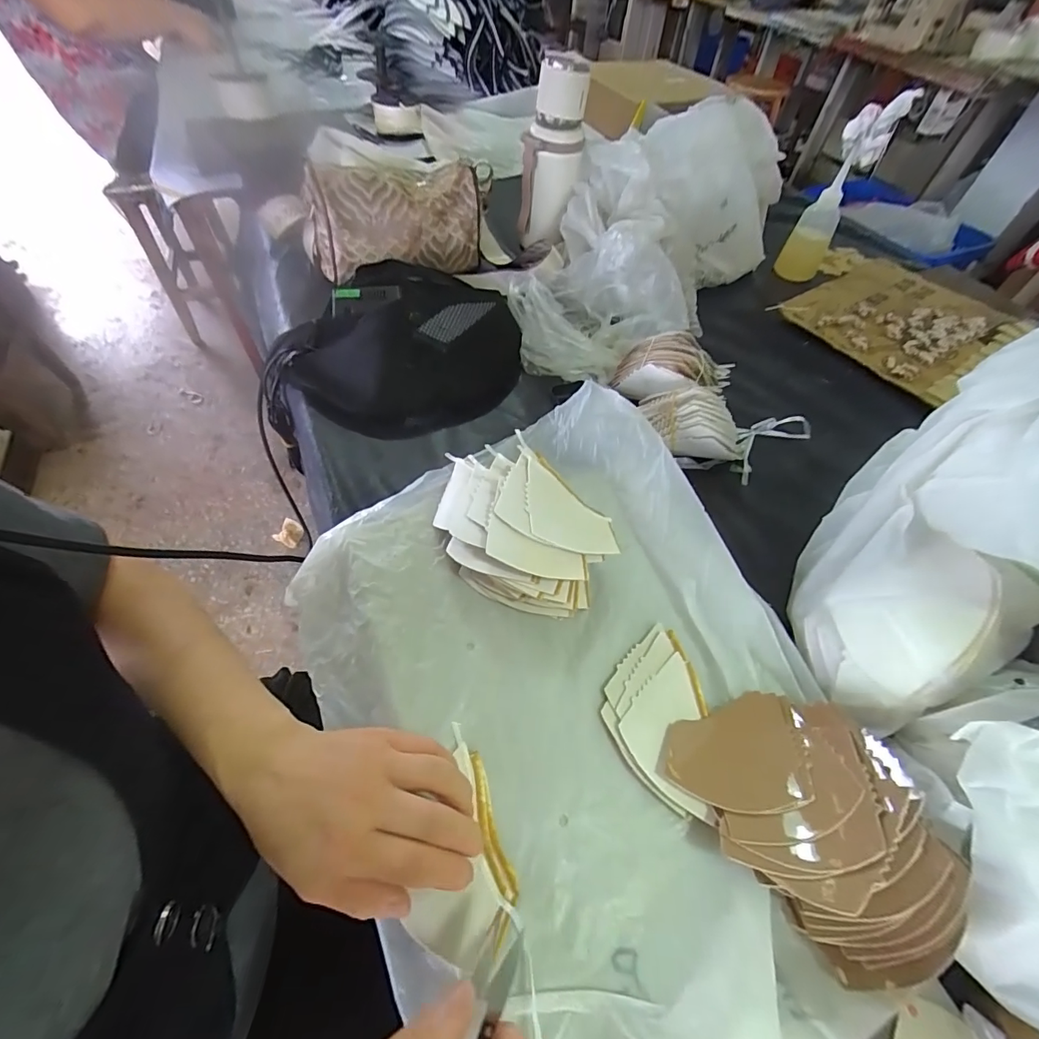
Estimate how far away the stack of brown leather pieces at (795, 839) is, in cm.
27.1
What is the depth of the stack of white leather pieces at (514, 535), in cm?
38.0
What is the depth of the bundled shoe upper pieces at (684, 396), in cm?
51.7
